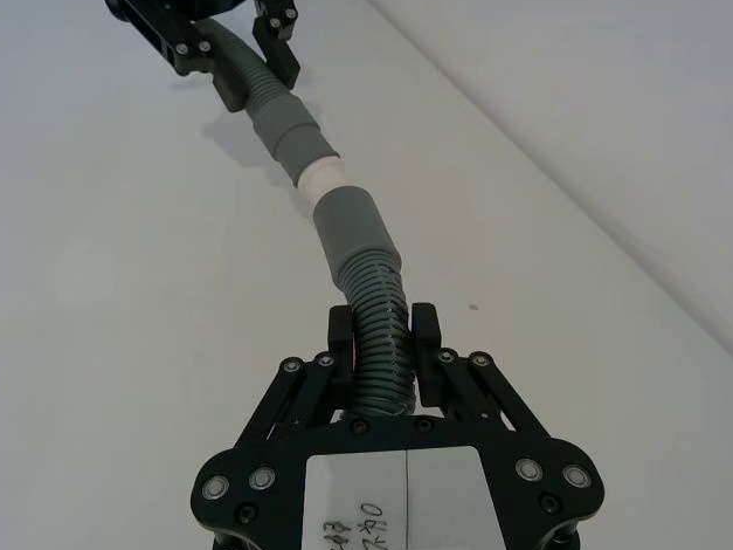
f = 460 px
Operator: Point to a smooth plain grey cuff.
Robot: column 354, row 235
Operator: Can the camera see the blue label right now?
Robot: No
Operator: depth check: the spot at pixel column 502, row 171 vs the spot at pixel column 622, row 88, which is farther
Robot: The spot at pixel column 502, row 171
Operator: The spot at pixel column 661, row 279 and the spot at pixel column 246, row 272: which one is nearer to the camera?
Robot: The spot at pixel column 246, row 272
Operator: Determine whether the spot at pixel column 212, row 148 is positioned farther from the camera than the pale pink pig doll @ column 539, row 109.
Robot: I don't see the pale pink pig doll anywhere in the frame.
